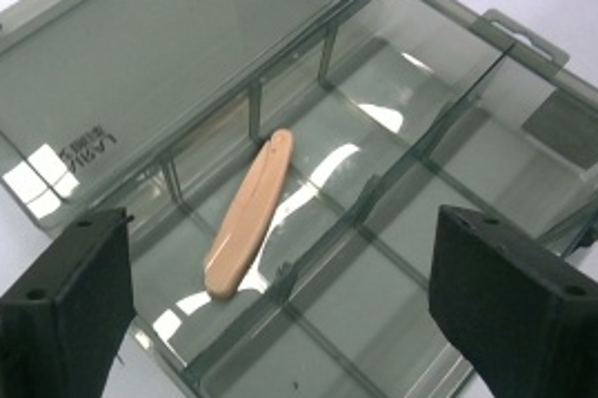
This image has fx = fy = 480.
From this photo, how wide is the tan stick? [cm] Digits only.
1.8
